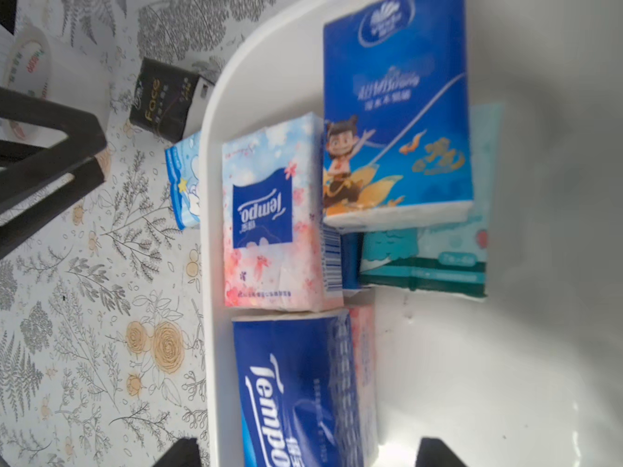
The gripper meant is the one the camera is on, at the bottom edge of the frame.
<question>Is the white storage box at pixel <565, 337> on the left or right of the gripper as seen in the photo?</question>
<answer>right</answer>
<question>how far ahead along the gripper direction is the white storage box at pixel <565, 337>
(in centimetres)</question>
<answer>4.6 centimetres</answer>
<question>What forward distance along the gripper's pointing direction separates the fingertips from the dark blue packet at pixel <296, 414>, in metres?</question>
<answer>0.024 metres</answer>
